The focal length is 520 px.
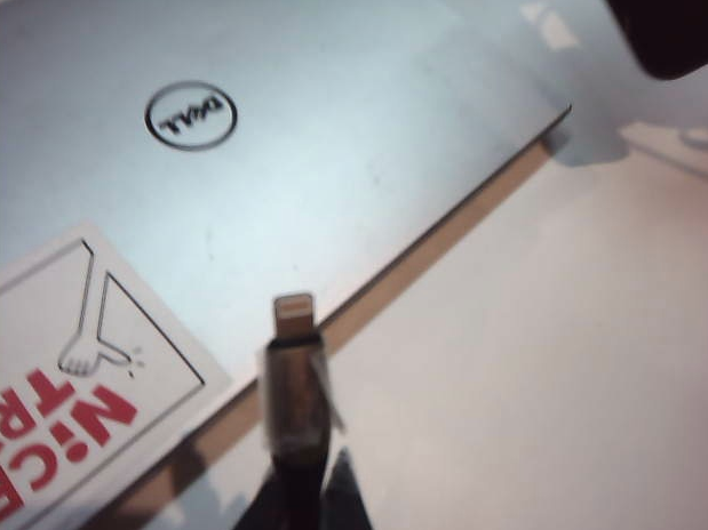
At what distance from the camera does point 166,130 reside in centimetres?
23.3

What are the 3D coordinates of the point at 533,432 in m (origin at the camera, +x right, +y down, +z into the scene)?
(0.074, 0.069, 0.213)

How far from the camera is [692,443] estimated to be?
219 millimetres

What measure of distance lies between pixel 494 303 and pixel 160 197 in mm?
153

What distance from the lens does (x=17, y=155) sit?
0.712 ft

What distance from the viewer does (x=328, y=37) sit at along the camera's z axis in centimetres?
27.4

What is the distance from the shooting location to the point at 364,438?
0.203m

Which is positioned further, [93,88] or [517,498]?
[93,88]

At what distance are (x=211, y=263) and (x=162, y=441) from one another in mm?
68

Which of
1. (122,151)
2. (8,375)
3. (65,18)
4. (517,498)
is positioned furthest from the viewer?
(65,18)

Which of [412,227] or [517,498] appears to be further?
[412,227]

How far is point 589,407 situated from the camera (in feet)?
0.725

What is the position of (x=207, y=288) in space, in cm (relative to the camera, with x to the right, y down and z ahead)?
(-5.7, 0.9, 20.2)

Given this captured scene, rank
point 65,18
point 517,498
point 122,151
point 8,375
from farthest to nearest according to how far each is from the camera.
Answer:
point 65,18 → point 122,151 → point 517,498 → point 8,375

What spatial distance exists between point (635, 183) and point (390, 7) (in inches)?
6.55

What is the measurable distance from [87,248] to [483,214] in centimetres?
17.8

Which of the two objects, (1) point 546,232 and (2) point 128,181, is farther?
(1) point 546,232

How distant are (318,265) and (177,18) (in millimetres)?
154

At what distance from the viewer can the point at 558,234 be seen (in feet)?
0.853

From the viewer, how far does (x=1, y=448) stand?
0.168 m

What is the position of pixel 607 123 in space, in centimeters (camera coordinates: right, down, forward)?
(14.7, -8.2, 30.0)

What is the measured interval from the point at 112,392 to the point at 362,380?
0.302 ft

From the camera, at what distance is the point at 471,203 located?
0.262m
